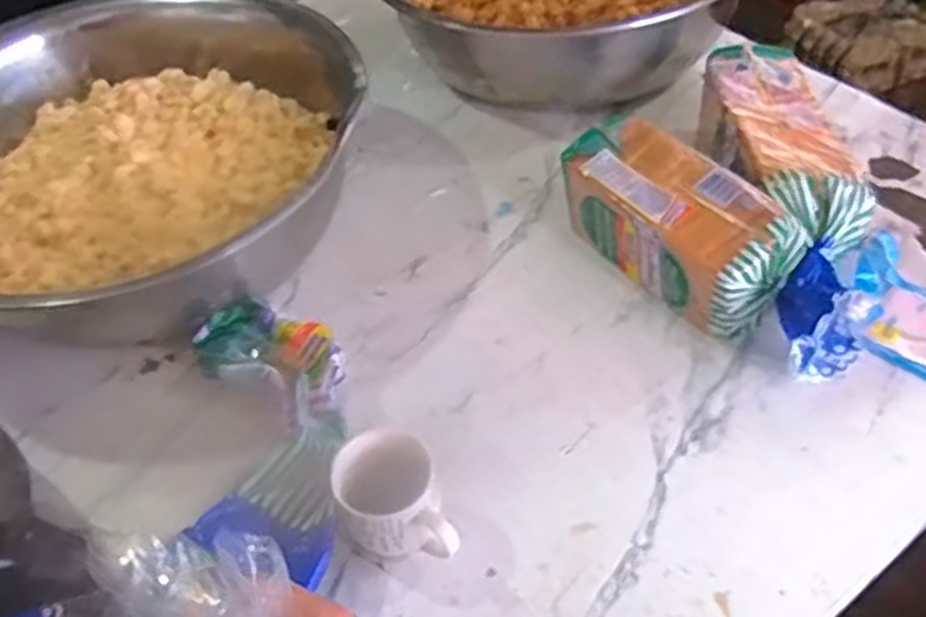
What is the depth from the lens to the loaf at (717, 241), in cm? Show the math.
Opposite edges: (564, 152), (864, 238)
Actual size across the line of sight ≈ 32.3 cm
Size in pixels = sqrt((864 - 564)^2 + (238 - 152)^2) = 312 px
Focal length ≈ 850 px
Depth = focal length * actual size / size in pixels = 850 * 32.3 / 312 = 88.0 cm
